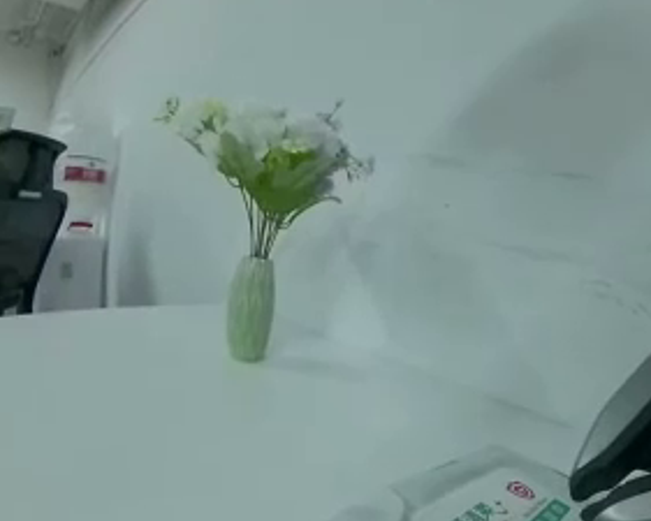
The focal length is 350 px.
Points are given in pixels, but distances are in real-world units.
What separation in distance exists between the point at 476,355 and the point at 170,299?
3.157ft

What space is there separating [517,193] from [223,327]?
20.25 inches

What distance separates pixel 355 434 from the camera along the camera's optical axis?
0.298 m

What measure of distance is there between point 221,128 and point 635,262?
1.597ft

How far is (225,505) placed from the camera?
19.3cm

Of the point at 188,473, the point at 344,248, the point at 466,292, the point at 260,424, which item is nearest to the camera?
the point at 188,473

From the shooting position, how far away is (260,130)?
38.1 cm

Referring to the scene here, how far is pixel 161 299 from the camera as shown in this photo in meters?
1.194

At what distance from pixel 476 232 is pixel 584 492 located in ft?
1.401

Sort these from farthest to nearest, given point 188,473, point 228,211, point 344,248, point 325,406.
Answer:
point 228,211 > point 344,248 > point 325,406 > point 188,473

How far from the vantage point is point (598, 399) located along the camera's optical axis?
0.321 meters

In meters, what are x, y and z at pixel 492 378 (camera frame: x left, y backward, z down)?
(-0.225, -0.431, 0.157)

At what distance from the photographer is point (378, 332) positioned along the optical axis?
579mm

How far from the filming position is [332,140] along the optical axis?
422 mm

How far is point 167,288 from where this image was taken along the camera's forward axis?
1.154 meters

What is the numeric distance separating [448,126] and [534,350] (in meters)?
0.369

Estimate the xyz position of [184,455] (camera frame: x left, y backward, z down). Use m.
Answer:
(0.115, -0.247, 0.131)

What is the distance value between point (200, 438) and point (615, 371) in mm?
458

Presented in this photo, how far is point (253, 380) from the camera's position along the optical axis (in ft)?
1.343

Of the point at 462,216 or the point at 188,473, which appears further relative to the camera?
the point at 462,216

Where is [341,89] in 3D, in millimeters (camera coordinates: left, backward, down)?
(-14, -725, -332)

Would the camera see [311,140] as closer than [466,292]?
Yes

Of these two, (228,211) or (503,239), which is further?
(228,211)
